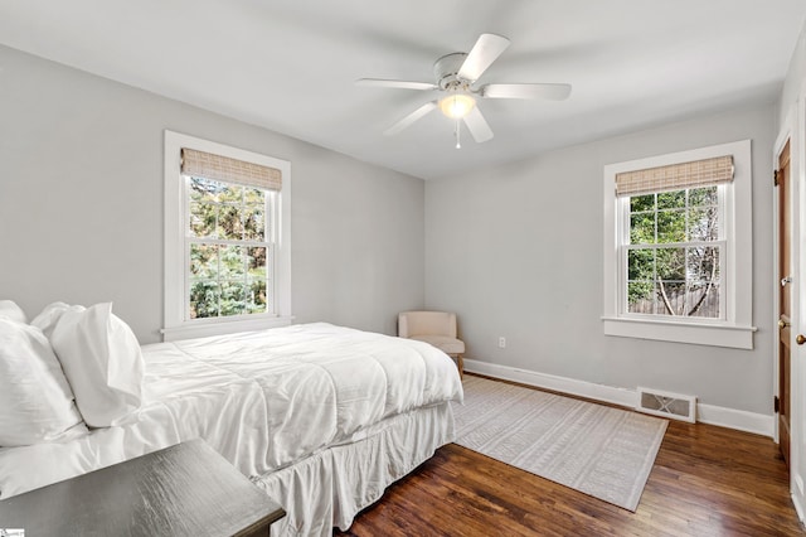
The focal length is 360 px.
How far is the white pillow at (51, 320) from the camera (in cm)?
153.7
